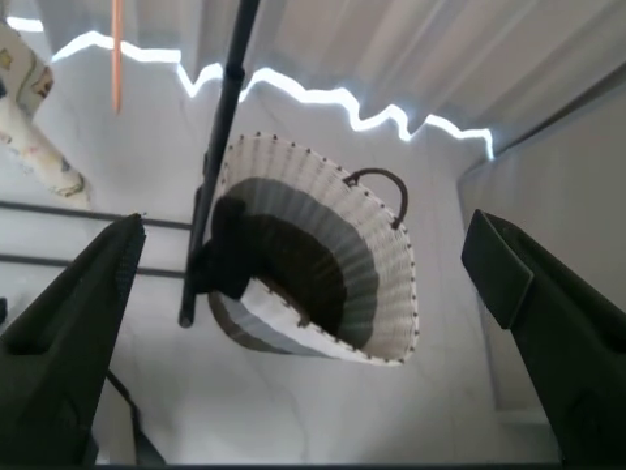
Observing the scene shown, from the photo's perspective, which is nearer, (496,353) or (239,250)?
(239,250)

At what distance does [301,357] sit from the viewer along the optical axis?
1.182 m

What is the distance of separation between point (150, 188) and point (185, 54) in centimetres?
41.9

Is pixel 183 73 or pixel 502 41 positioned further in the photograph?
pixel 183 73

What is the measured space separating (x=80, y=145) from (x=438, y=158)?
3.791ft

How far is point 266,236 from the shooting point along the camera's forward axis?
3.522 ft

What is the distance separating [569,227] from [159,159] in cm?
116.1

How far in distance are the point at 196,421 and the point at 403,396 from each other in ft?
1.976

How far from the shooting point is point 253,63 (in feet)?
4.035

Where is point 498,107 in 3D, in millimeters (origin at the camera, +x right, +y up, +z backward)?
(538, 372, -1284)

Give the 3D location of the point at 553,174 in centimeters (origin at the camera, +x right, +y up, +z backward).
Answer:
(69.0, 17.6, -128.4)

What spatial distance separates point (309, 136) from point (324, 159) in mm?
531

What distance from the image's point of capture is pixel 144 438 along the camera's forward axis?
0.973m

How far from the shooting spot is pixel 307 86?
1.371 metres

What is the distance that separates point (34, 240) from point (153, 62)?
2.080ft

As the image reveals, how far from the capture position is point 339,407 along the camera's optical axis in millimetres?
1189

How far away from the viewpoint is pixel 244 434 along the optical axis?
1.077 m

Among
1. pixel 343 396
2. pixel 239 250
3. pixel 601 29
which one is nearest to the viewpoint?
pixel 239 250

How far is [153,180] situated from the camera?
1154 mm

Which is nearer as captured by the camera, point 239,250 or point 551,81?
point 239,250

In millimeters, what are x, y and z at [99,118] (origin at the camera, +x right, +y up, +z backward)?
(-608, 333, -1147)

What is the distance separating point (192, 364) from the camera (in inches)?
41.97

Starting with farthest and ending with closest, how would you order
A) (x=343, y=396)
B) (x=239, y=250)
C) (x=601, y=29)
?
(x=343, y=396) > (x=601, y=29) > (x=239, y=250)
